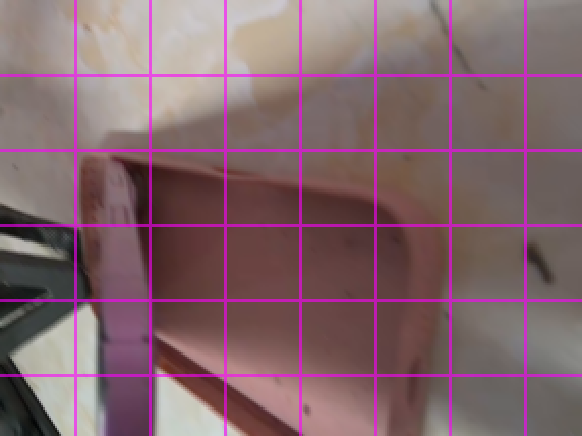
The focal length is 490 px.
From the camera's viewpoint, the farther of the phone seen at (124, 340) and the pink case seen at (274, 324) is the pink case.
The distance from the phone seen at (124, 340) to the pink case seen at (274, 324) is 8.6 centimetres.
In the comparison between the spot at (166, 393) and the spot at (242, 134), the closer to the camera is the spot at (242, 134).
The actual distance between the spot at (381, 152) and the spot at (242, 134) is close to 4.4 centimetres.
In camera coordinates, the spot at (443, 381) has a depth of 11.9 centimetres.
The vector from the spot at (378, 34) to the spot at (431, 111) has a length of 2.0 centimetres.
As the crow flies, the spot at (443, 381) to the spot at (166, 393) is 11.3 centimetres.
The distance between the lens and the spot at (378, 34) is 12.0 centimetres.
